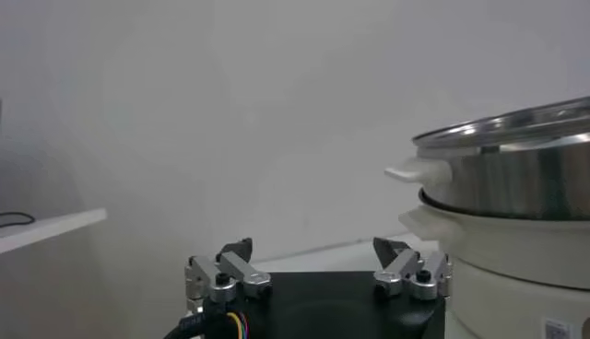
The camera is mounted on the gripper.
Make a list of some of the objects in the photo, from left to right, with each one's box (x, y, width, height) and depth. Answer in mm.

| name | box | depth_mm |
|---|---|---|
| stainless steel steamer pot | [386, 97, 204, 123] | 224 |
| white electric cooker | [386, 98, 204, 241] | 242 |

